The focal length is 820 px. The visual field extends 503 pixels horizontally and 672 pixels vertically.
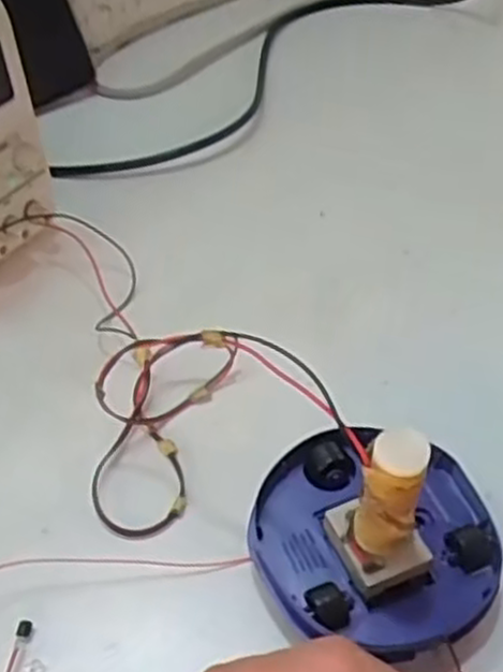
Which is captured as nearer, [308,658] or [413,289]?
[308,658]

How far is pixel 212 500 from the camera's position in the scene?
40.6 centimetres

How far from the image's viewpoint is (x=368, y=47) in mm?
693

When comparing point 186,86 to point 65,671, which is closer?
point 65,671

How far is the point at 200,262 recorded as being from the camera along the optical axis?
0.524 metres

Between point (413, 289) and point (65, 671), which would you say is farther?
point (413, 289)

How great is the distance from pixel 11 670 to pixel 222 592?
0.331ft

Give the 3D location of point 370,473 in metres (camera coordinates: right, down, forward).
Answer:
(0.045, 0.053, 0.308)

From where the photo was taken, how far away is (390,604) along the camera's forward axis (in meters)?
0.353

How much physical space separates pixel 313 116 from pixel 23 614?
1.404ft

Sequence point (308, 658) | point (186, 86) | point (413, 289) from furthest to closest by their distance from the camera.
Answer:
point (186, 86) → point (413, 289) → point (308, 658)

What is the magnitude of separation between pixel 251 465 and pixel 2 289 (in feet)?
0.706

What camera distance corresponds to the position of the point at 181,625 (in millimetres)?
361

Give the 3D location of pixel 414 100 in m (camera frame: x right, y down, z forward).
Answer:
(0.121, -0.172, 0.645)

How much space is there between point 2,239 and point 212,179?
0.153 m

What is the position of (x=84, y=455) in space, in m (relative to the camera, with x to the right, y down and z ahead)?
(-0.089, 0.064, 0.426)

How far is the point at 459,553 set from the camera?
35.9cm

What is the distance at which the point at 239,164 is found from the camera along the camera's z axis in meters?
0.596

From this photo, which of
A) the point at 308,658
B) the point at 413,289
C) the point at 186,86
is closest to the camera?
the point at 308,658

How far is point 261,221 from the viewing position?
0.553 metres

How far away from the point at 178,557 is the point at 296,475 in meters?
0.069

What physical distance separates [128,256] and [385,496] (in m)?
0.270

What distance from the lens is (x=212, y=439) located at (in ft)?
1.419
